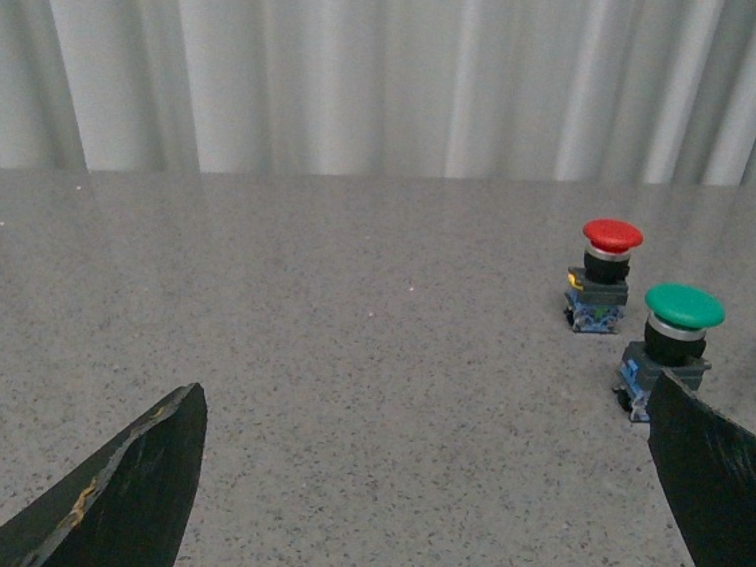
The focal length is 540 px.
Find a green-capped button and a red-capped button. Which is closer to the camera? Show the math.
Green-capped button: at (681, 305), depth ≈ 27.9 cm
Red-capped button: at (612, 235), depth ≈ 35.2 cm
Depths: 27.9 < 35.2
Answer: green-capped button
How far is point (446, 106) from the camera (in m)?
0.65
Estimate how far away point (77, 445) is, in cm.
28.9
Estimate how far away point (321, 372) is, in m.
0.34
